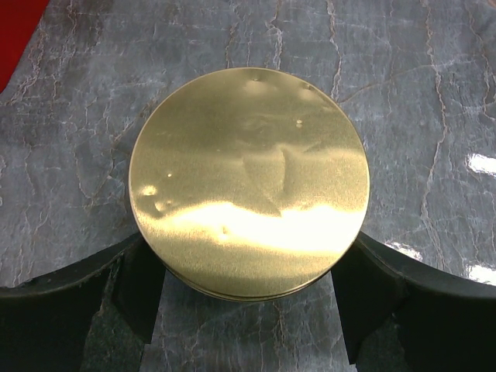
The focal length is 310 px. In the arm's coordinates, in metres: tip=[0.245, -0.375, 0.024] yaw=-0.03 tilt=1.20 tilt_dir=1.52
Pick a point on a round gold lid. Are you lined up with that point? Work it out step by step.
Round gold lid: at (249, 172)
Spot straight below the gripper: (249, 224)
Error right in the image ≈ -0.001 m
Error up in the image ≈ 0.007 m
Image right, in the arm's axes = (cos(yaw), sin(yaw)) = (cos(-0.03), sin(-0.03)) = (1.000, -0.030)
Image up, in the arm's axes = (-sin(yaw), cos(yaw)) = (0.030, 1.000)
Move = error right × image right + error up × image up = -0.001 × (1.000, -0.030) + 0.007 × (0.030, 1.000) = (-0.001, 0.007) m
Goal = tip + move = (0.245, -0.375) + (-0.001, 0.007) = (0.244, -0.368) m
Length of the move = √((-0.001)² + 0.007²) = 0.007 m
Lined up (within 0.02 m)? 0.007 < 0.02, so yes
